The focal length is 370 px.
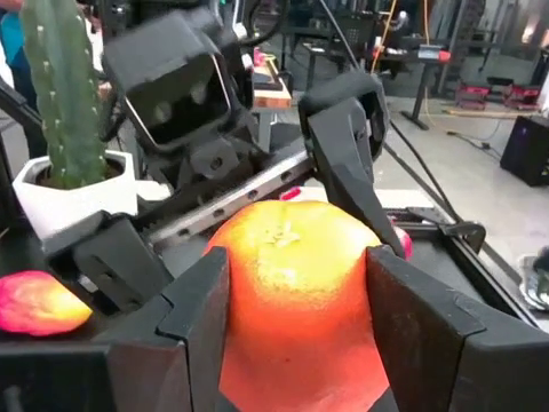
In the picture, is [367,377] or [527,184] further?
[527,184]

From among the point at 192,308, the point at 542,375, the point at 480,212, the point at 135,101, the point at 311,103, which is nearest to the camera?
the point at 542,375

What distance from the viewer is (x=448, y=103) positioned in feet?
15.397

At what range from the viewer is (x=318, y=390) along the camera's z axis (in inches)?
3.76

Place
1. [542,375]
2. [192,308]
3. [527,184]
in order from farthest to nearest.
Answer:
1. [527,184]
2. [192,308]
3. [542,375]

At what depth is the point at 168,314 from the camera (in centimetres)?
6.8

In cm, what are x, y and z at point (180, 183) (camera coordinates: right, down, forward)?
(-4.7, -1.1, 18.6)

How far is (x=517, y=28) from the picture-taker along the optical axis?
13.608 ft

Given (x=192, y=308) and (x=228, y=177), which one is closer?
(x=192, y=308)

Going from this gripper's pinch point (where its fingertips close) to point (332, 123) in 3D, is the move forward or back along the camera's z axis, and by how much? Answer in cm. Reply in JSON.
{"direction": "forward", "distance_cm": 6.1}

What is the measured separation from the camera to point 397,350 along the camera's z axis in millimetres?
83

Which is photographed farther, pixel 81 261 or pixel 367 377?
pixel 81 261

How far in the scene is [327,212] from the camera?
0.364ft

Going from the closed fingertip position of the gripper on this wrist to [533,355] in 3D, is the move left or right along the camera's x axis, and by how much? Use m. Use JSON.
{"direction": "right", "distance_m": 0.023}

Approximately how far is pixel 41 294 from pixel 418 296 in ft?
1.362

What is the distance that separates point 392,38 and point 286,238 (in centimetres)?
399.9

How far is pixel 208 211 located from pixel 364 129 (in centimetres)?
8.6

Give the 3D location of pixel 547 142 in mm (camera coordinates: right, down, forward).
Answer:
(2075, -484, 2825)

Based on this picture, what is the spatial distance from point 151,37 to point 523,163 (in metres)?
3.553

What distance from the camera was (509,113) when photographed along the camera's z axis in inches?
177.85

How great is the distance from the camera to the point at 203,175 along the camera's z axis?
0.187 metres

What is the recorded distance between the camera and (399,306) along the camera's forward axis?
8.1 centimetres

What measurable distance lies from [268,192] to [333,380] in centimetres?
11.2

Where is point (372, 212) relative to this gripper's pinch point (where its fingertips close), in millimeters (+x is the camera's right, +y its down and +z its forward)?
(29, -15, 37)

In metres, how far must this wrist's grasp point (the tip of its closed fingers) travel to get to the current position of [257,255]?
0.018

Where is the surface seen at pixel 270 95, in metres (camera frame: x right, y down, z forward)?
(-0.017, -0.433, 1.458)

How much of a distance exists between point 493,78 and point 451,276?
484.5 cm
